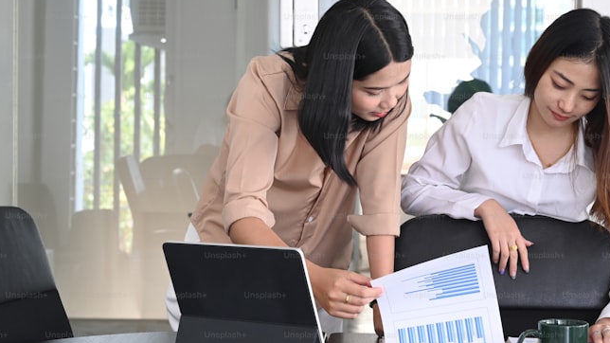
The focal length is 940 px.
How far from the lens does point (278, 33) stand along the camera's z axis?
3.84 m

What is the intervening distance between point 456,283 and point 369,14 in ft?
2.03

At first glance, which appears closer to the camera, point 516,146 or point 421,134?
point 516,146

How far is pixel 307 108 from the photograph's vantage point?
6.76 feet

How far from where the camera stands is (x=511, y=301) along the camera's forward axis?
2207mm

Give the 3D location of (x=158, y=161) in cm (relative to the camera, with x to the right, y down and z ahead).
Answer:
(-61, -4, 394)

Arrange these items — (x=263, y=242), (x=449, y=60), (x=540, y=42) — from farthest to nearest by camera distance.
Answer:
(x=449, y=60) > (x=540, y=42) > (x=263, y=242)

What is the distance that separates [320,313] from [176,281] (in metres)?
0.70

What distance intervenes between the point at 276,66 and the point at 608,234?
2.90 ft

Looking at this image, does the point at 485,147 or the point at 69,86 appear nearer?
the point at 485,147

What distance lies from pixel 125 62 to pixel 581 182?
2.22 metres

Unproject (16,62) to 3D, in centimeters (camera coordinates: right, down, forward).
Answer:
(-122, -46, 397)

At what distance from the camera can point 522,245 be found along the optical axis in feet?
7.17

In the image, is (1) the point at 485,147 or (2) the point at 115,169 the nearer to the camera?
(1) the point at 485,147

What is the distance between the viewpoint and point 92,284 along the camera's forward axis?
157 inches

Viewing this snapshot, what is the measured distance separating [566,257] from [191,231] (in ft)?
3.13

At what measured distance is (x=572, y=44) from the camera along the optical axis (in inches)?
88.0

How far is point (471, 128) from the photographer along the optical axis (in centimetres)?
245

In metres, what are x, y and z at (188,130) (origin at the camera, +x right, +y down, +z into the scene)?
(-0.48, -0.17, 3.90)

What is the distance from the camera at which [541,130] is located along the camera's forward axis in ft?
7.90

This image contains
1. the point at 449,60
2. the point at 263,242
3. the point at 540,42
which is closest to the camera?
the point at 263,242

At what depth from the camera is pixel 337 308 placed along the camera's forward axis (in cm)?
180

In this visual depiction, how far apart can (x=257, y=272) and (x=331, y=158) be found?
0.50 m
